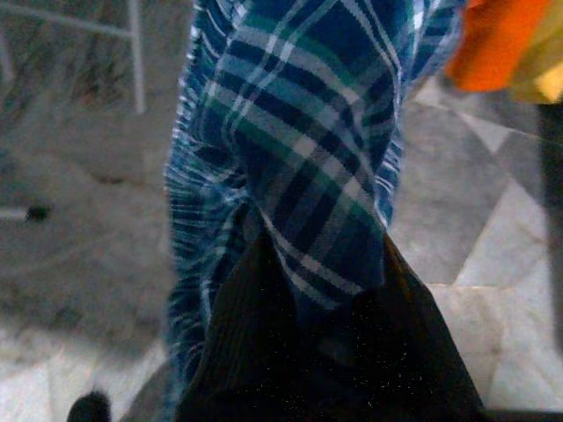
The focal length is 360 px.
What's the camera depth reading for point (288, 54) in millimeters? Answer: 66 mm
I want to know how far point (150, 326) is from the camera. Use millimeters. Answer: 660 mm
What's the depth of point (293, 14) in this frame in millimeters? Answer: 68 mm
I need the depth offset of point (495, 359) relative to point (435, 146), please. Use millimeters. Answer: -168 mm
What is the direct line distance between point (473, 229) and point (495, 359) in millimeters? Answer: 262 mm
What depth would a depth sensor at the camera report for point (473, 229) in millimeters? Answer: 775 mm
